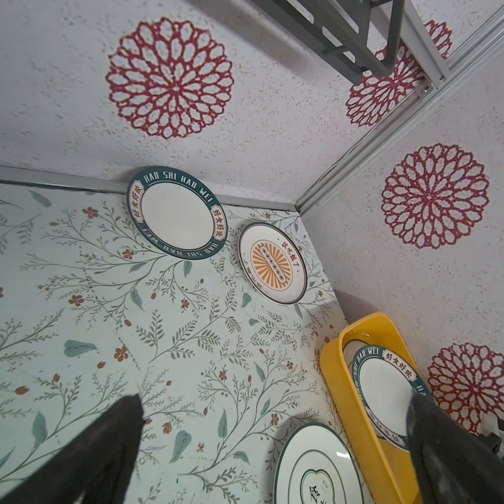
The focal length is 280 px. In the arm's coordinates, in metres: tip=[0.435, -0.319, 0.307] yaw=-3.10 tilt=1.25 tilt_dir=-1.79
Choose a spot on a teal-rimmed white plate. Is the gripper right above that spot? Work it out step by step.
Teal-rimmed white plate: at (315, 473)
Where the gripper would land: (82, 471)
Offset right in the picture: about 0.320 m
Offset up in the picture: about 0.006 m
Picture right, in the arm's axes = (cos(yaw), sin(yaw)) = (cos(-3.10), sin(-3.10)) = (-0.999, -0.042)
Picture up, in the arm's axes = (-sin(yaw), cos(yaw)) = (0.042, -0.999)
Move = offset right * picture right + offset up * picture up = 0.320 * (-0.999, -0.042) + 0.006 * (0.042, -0.999) = (-0.319, -0.019) m
Target = tip + move = (0.435, -0.319) + (-0.319, -0.019) = (0.116, -0.338) m
Distance to move = sqrt((-0.319)^2 + (-0.019)^2) = 0.320 m
Lined up (within 0.02 m)? 0.320 >= 0.02, so no
